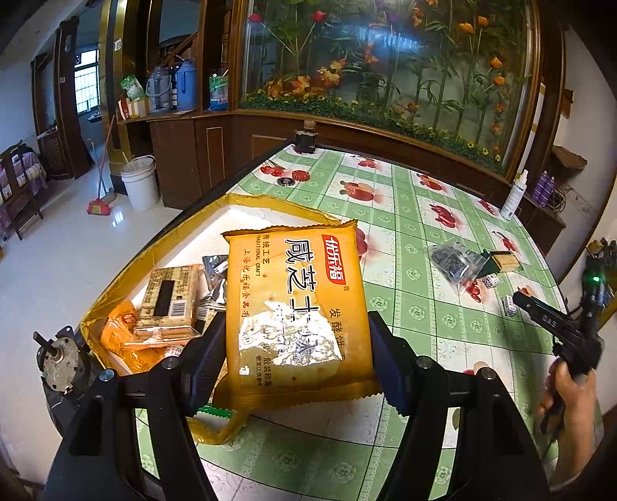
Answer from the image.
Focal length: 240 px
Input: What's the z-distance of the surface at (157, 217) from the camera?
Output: 1572 mm.
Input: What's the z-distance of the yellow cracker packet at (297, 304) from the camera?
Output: 107 mm.
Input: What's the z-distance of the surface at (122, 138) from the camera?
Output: 1426 mm.
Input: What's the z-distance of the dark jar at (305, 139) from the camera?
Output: 602 mm.
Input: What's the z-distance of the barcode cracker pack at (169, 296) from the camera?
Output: 202 mm.
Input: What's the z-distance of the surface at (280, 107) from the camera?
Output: 1200 mm.
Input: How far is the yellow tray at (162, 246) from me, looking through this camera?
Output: 258 mm.
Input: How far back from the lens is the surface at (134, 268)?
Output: 221 mm.
